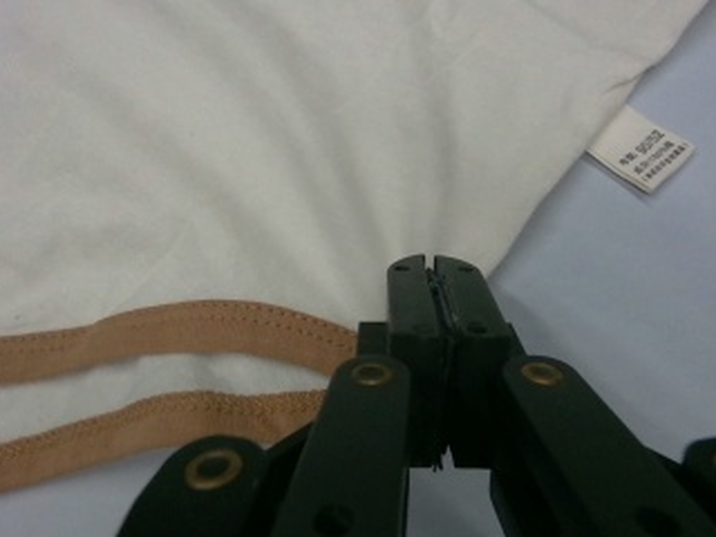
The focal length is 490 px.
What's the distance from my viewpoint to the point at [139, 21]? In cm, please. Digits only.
16.9

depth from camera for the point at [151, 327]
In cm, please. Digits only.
11.1

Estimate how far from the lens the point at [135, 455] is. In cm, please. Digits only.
10.1

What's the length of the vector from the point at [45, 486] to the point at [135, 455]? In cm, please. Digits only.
3.9

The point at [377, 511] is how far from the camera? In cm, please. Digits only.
4.8

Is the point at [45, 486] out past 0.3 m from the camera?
No

